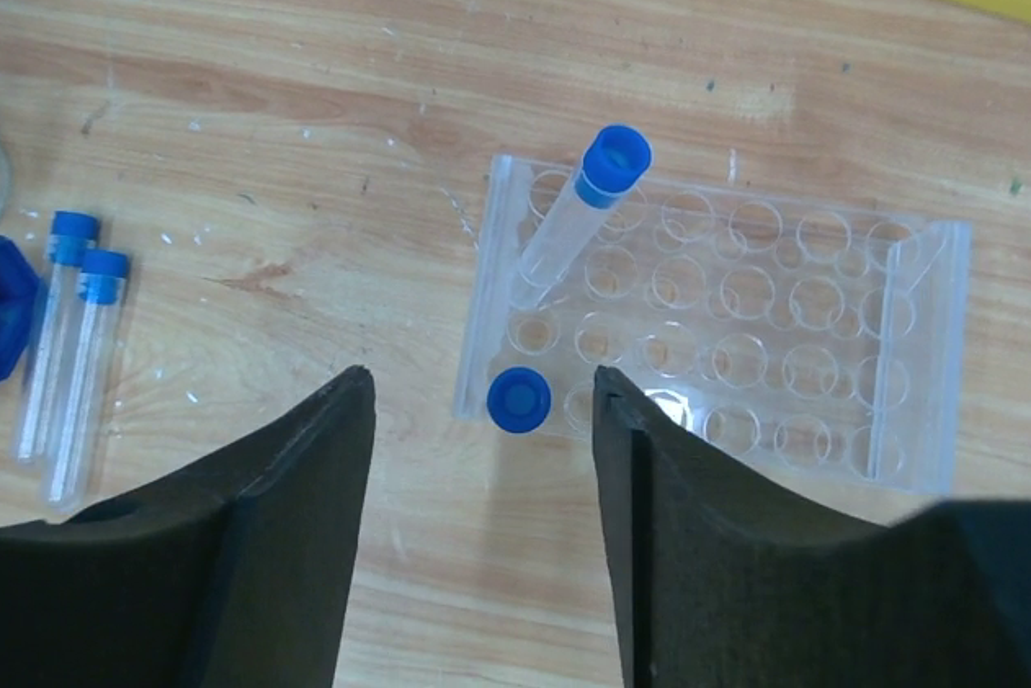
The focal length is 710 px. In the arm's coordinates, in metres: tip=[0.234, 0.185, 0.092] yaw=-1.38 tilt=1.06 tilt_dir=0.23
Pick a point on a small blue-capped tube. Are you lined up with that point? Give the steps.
Small blue-capped tube: pixel (72, 237)
Where the gripper would land if lowered straight down: (506, 402)
Gap right in the picture ≈ -0.141 m
Gap up in the picture ≈ 0.052 m
Picture right, in the arm's axes = (cos(yaw), sin(yaw)) = (cos(-1.38), sin(-1.38)) = (0.190, -0.982)
Picture up, in the arm's axes = (-sin(yaw), cos(yaw)) = (0.982, 0.190)
Move = gap right · picture right + gap up · picture up = -0.141 · (0.190, -0.982) + 0.052 · (0.982, 0.190) = (0.024, 0.148) m
Target = tip + move = (0.234, 0.185) + (0.024, 0.148) = (0.258, 0.333) m
Distance to move = √(0.024² + 0.148²) = 0.150 m
Lined up (within 0.02 m)? 0.150 ≥ 0.02, so no
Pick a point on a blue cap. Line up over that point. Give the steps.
Blue cap: pixel (616, 160)
Where the gripper would land if lowered straight down: (506, 402)
Gap right in the picture ≈ 0.028 m
Gap up in the picture ≈ 0.046 m
Picture right, in the arm's axes = (cos(yaw), sin(yaw)) = (cos(-1.38), sin(-1.38)) = (0.190, -0.982)
Picture up, in the arm's axes = (-sin(yaw), cos(yaw)) = (0.982, 0.190)
Move = gap right · picture right + gap up · picture up = 0.028 · (0.190, -0.982) + 0.046 · (0.982, 0.190) = (0.050, -0.019) m
Target = tip + move = (0.234, 0.185) + (0.050, -0.019) = (0.284, 0.166) m
Distance to move = √(0.050² + (-0.019)²) = 0.053 m
Lined up before the move (within 0.02 m)? 0.053 ≥ 0.02, so no
